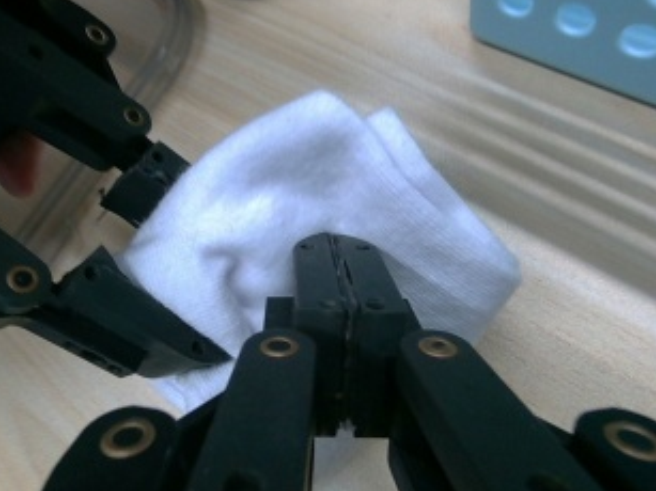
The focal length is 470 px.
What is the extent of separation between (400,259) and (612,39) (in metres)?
0.079

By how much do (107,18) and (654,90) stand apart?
0.628 ft

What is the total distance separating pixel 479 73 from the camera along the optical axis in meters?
0.142

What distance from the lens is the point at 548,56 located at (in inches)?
5.19

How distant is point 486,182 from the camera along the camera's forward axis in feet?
0.433

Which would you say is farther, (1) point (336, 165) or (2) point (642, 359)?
(2) point (642, 359)

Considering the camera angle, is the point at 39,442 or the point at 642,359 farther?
the point at 39,442

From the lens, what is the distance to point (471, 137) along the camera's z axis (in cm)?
13.7

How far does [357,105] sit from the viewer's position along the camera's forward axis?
147 mm

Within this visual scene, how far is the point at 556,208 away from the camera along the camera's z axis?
126 millimetres

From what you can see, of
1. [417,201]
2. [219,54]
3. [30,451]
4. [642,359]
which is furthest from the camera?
[219,54]

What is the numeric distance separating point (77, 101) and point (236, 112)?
6.5 centimetres

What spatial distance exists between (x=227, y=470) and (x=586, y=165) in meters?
0.121

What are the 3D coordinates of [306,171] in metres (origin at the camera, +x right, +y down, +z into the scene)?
(-0.004, -0.014, 0.086)

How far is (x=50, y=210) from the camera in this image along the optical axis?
0.532 feet

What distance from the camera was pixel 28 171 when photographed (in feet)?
0.365

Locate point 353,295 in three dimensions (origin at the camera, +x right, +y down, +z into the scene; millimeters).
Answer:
(4, 8, 73)

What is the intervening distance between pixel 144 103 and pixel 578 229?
147mm

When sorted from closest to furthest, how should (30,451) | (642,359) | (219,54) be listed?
1. (642,359)
2. (30,451)
3. (219,54)

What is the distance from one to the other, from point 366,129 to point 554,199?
6.9 cm

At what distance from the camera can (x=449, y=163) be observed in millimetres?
136

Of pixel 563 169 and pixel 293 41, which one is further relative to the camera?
pixel 293 41

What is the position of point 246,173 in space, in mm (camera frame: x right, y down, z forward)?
(-15, -13, 86)
